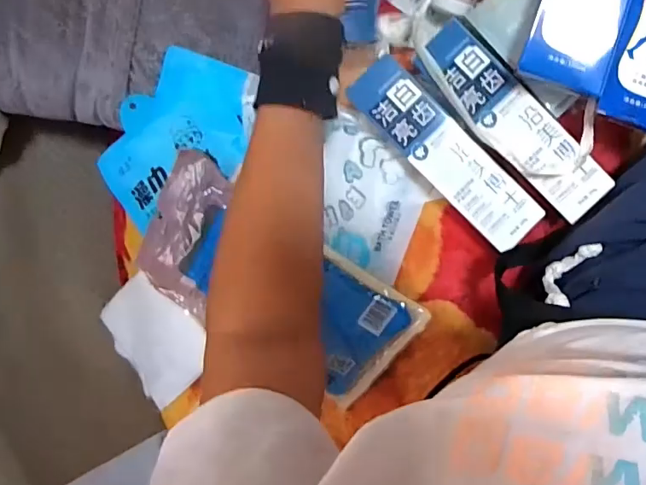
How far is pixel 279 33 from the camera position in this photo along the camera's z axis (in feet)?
1.029

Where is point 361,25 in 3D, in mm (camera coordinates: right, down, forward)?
(22, -166, 383)

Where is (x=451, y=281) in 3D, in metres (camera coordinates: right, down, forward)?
(0.113, 0.035, 0.458)

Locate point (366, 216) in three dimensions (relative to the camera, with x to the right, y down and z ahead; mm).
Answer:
(39, -23, 465)

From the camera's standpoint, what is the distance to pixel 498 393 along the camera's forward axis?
0.198 metres

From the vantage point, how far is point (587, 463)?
16.2 cm

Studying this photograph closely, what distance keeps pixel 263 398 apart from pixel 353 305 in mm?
243

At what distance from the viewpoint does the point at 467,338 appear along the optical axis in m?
0.476

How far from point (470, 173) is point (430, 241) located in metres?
0.087

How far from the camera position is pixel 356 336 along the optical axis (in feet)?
1.628

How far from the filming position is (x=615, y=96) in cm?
30.5

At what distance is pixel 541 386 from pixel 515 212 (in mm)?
221

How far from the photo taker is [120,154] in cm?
47.8

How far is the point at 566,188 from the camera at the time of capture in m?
0.364

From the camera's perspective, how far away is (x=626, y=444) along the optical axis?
0.162 metres
